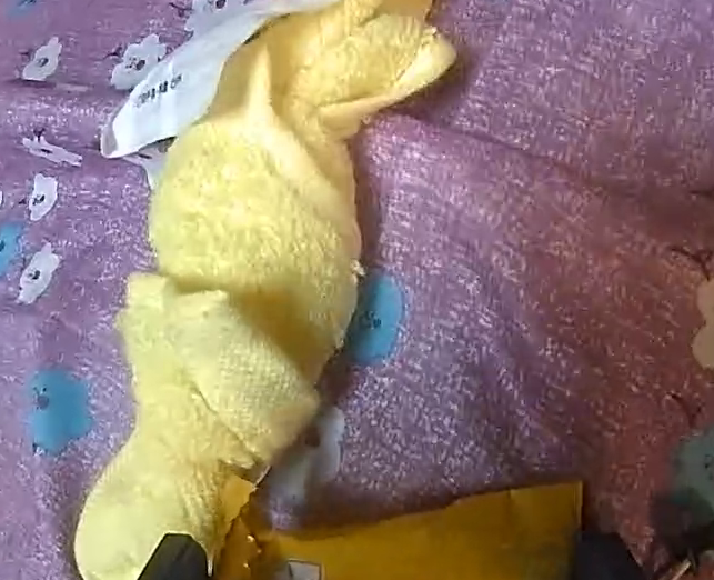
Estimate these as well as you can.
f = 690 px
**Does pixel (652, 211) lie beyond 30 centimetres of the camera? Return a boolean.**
false

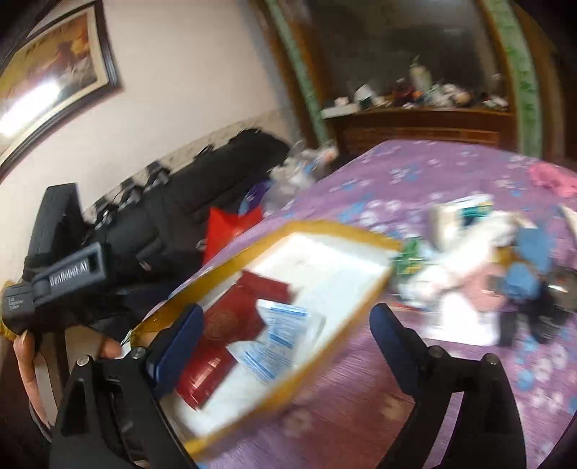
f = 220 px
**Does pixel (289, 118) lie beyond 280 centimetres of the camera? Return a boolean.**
false

